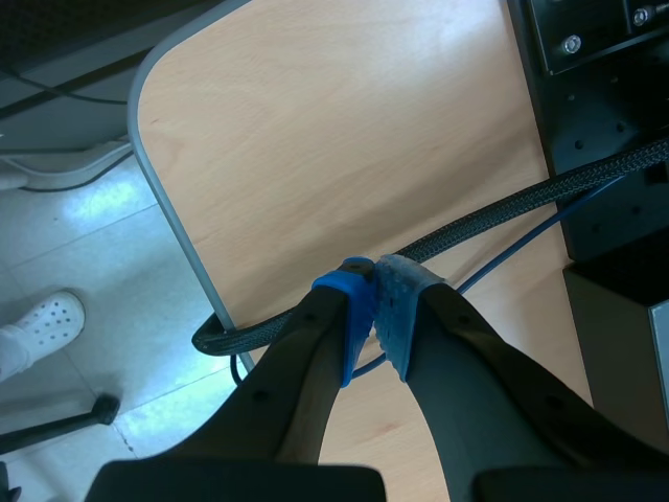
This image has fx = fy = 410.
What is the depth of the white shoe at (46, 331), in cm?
94.6
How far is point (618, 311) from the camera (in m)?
0.250
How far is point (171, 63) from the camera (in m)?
0.232
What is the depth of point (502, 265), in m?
0.292
